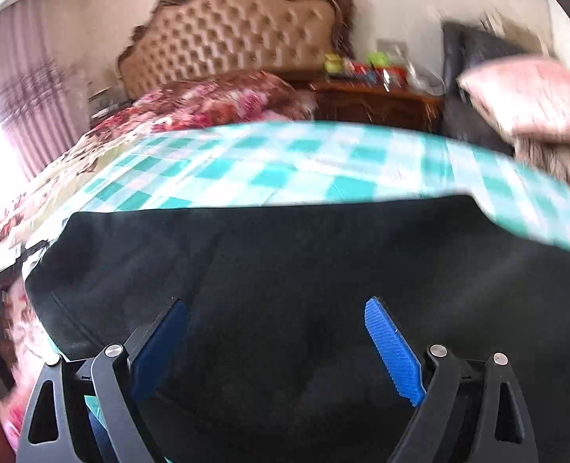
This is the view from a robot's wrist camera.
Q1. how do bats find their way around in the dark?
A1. most bats use echolocation, making high-pitched calls and listening for the echoes.

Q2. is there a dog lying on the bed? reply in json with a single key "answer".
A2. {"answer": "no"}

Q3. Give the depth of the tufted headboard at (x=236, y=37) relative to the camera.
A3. About 114.8 cm

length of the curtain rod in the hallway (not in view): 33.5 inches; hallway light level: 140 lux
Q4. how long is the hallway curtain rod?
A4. 33.5 inches

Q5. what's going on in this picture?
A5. a gripper with blue-lined fingers is in front of a dark piece of cloth laid out on a bed with a teal and white checked sheet, in what looks like a bedroom.

